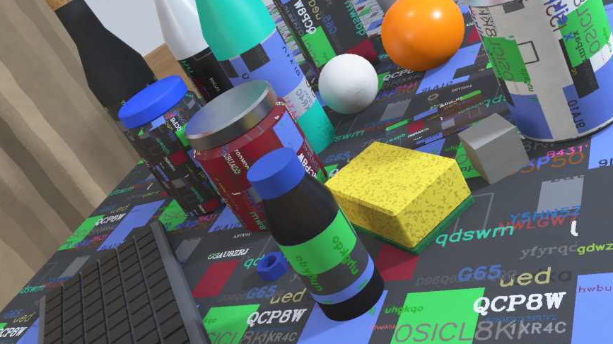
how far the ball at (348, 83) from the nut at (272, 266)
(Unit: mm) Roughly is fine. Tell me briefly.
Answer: Just about 207 mm.
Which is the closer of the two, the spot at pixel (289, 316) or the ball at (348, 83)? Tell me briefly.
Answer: The spot at pixel (289, 316) is nearer the lens.
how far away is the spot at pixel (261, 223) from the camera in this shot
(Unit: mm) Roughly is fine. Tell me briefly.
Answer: The camera is 505 mm from the spot at pixel (261, 223).
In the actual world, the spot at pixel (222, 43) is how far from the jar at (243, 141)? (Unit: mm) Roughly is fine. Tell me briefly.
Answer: 112 mm
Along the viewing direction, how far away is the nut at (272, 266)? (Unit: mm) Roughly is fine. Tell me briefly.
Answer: I'd say 451 mm.
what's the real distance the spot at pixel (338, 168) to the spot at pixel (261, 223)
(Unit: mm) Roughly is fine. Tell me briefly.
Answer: roughly 86 mm
